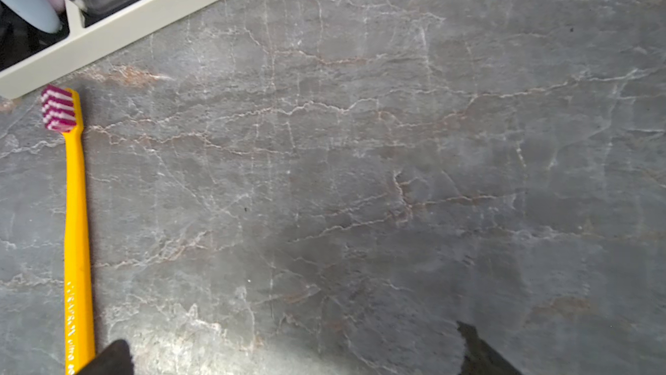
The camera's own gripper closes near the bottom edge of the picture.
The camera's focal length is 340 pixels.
### What lateral offset do the fingertips have to make up to be aligned with the holder located at (175, 6) (millimeters)? A rough figure will do. Leave out the unit. Use signs: + is right.
-65

### if the hand moves 40 mm straight ahead, does it still fall short of the yellow toothbrush located at (78, 216)
Yes.

### Along the gripper's pointing direction, how far is the fingertip plane from the holder located at (175, 6) (millimeters)? A rough figure will do. Leave out the unit.
134

### lateral delta fingertips to the yellow toothbrush located at (78, 216)
Use millimeters. A rough figure will do. Leave out the unit. Count right as positive.
-113

### In the tool frame, what's the up-or-down component of the offset to the holder located at (175, 6) from the tool axis (millimeters)? A rough figure will do. Leave out the unit. Count down as positive.
-80

